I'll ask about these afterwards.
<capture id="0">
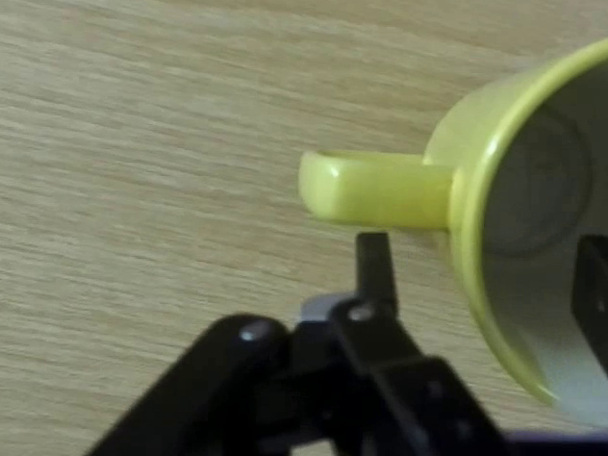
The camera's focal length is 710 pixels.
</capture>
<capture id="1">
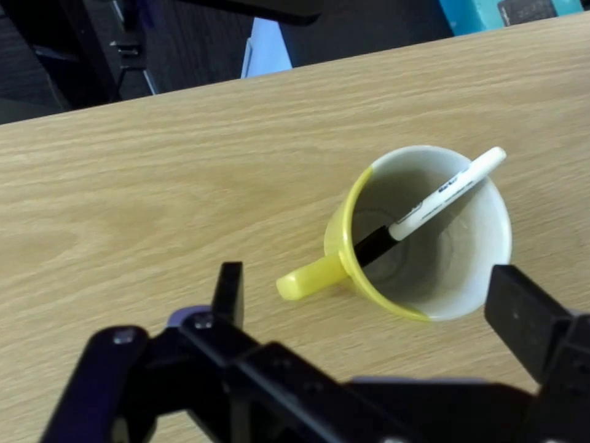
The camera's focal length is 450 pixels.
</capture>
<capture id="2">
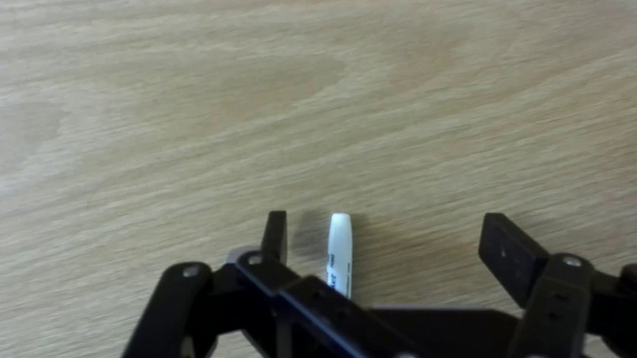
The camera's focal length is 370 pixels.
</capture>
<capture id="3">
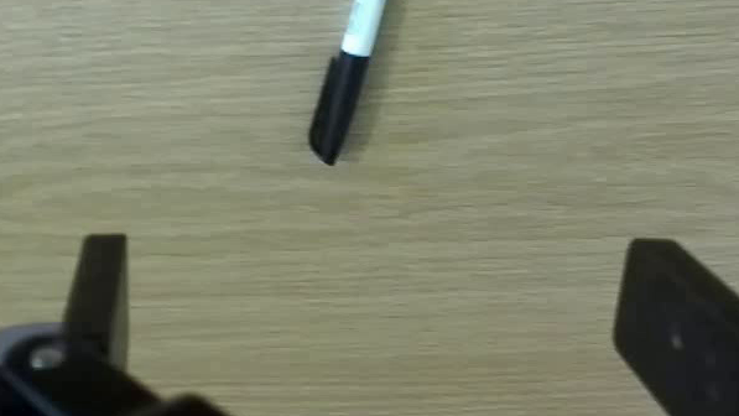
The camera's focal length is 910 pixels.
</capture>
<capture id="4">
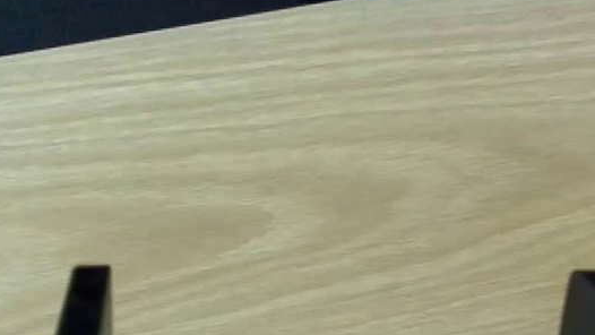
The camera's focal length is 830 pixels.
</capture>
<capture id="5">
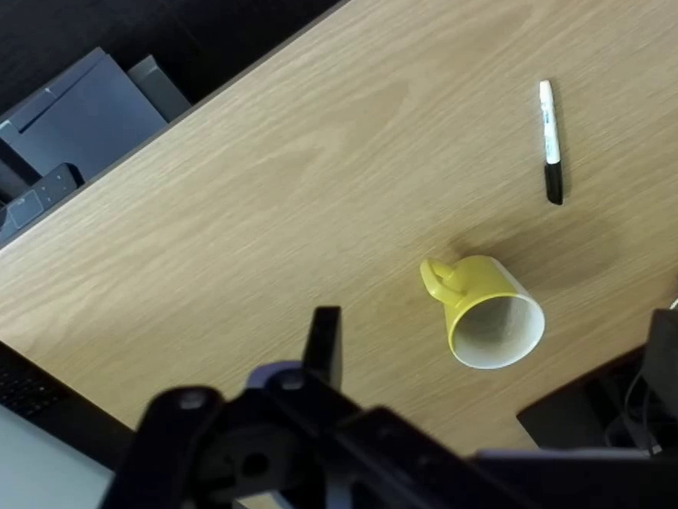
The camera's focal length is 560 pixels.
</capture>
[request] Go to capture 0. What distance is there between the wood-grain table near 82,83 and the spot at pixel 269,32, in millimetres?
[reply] About 67 millimeters.
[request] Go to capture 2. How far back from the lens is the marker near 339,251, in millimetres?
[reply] About 168 millimeters.
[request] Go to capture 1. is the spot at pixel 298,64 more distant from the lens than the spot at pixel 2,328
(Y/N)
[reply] Y.
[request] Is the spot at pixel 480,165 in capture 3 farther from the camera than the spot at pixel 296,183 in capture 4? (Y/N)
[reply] Y.
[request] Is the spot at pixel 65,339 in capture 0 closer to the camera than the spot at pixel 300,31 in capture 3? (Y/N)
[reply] Y.
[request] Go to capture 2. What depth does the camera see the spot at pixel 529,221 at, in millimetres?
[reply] About 184 millimeters.
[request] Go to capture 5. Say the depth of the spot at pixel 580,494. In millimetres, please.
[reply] About 84 millimeters.
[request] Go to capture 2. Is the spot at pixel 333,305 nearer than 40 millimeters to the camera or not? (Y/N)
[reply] N.
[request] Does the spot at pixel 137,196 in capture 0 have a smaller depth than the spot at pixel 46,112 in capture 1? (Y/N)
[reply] Y.
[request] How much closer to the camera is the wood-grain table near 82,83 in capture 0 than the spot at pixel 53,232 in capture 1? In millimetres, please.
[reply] 65 millimeters.
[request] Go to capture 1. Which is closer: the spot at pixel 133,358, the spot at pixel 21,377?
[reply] The spot at pixel 133,358.
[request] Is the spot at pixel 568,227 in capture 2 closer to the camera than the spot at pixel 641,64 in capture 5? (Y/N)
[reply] Y.
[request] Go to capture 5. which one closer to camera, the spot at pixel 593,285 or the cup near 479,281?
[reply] The cup near 479,281.
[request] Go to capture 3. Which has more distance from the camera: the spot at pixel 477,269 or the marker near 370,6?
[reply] The spot at pixel 477,269.
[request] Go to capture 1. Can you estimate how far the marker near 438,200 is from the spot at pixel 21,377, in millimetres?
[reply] About 293 millimeters.
